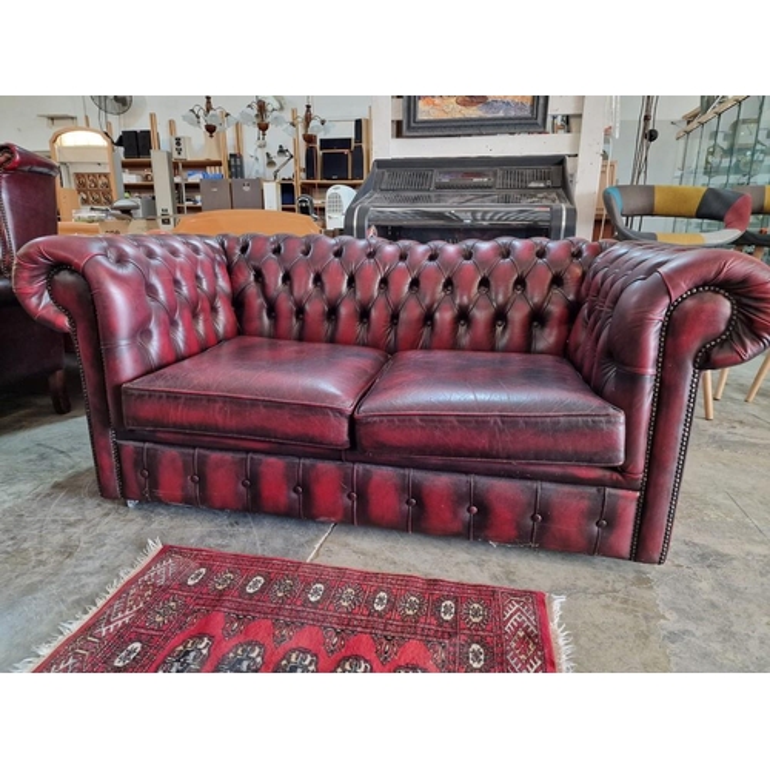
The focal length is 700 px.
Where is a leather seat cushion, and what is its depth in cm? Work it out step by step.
Location: (490, 408)
Opposite edges: (364, 399), (622, 421)
Span in pixels = √((622 − 364)² + (421 − 399)²) = 259 px
True span ≈ 53.5 cm
Depth = focal length × true span / span in pixels = 700 × 53.5 / 259 = 144.6 cm
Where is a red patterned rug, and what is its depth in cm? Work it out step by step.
Location: (304, 621)
Opposite edges: (26, 662), (558, 626)
Span in pixels = √((558 − 26)² + (662 − 626)²) = 533 px
True span ≈ 98.8 cm
Depth = focal length × true span / span in pixels = 700 × 98.8 / 533 = 129.8 cm
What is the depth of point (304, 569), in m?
1.45
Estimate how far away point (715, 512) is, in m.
1.69
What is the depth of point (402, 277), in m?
1.93
